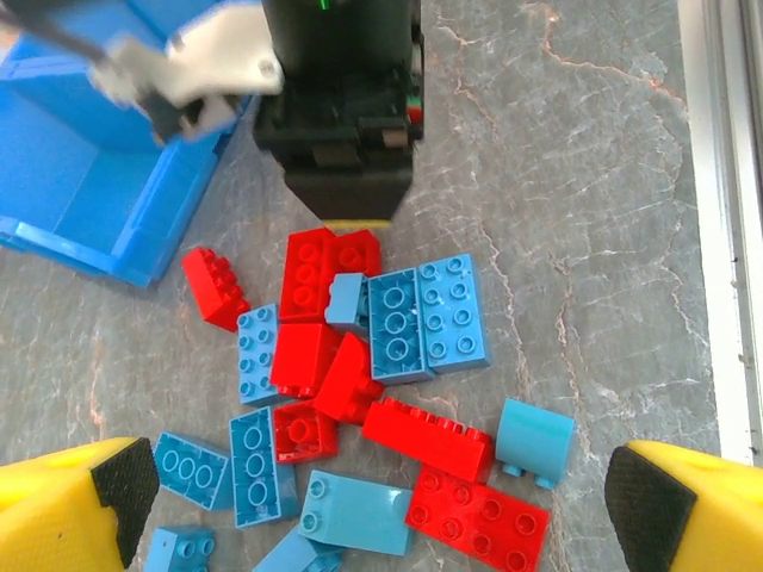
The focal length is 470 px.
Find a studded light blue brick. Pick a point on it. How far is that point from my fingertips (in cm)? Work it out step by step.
Where the fingertips would meet: at (381, 460), depth ~ 9.4 cm
Studded light blue brick: at (194, 467), depth ~ 29.5 cm
Ahead = object depth - fingertip depth = 29.5 - 9.4 = 20.1 cm
Right of the fingertips ~ -11.6 cm
Down from the fingertips ~ 8.0 cm
Total distance = sqrt(ahead**2 + right**2 + down**2) = sqrt(20.1**2 + (-11.6)**2 + 8.0**2) = 24.5 cm
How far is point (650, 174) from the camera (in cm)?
26.5
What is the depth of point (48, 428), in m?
0.40
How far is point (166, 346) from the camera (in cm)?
37.9
